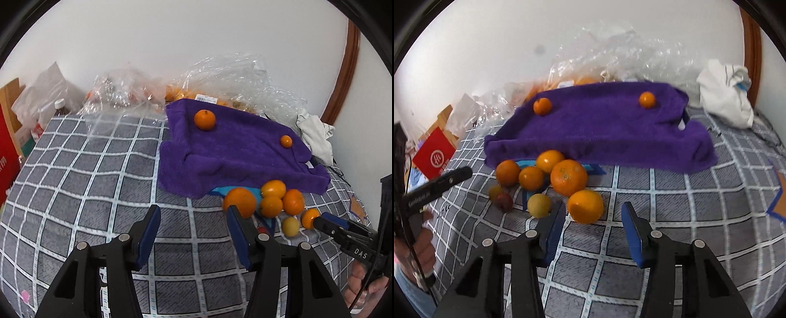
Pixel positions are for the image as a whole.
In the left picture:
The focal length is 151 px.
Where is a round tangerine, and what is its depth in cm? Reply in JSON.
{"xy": [204, 119], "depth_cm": 27.2}
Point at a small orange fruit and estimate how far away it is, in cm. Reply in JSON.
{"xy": [309, 217], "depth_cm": 17.0}
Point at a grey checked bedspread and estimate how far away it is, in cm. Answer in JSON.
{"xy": [81, 186], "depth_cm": 14.8}
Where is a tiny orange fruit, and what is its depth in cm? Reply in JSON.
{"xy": [286, 141], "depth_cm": 32.5}
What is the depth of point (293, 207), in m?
0.180
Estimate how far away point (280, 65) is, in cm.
38.0
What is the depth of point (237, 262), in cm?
12.9
